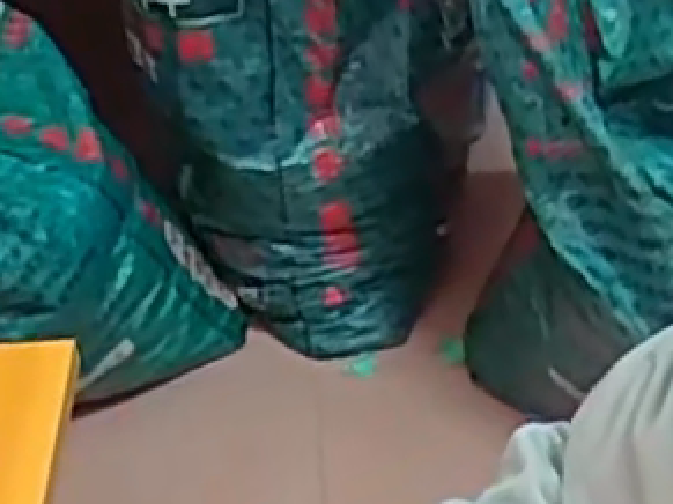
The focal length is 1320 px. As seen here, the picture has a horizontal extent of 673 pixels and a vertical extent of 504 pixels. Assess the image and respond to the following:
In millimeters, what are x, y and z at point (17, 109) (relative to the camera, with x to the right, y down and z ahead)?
(-284, -127, 1168)

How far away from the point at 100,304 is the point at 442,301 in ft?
1.093

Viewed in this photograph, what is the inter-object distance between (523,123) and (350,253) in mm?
305

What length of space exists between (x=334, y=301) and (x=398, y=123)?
0.602 feet

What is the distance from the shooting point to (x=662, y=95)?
41.25 inches

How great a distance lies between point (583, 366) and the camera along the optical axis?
1.084 metres

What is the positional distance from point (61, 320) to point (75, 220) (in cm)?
8.3

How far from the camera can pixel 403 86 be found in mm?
1201

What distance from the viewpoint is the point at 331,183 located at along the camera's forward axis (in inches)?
48.25

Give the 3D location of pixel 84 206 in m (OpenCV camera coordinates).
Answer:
(-0.211, -0.038, 1.106)

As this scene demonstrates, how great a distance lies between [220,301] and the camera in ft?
4.269

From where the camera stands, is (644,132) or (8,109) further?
(8,109)

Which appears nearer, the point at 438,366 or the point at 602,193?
the point at 602,193

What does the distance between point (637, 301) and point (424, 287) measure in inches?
12.17

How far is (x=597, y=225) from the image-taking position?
1000mm

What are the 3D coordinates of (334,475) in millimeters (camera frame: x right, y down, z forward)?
(-2, 202, 1219)

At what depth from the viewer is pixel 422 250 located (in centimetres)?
128.6

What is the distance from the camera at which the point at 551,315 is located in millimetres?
1102

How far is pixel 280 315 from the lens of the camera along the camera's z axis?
128.3 cm

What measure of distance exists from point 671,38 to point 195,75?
1.351ft
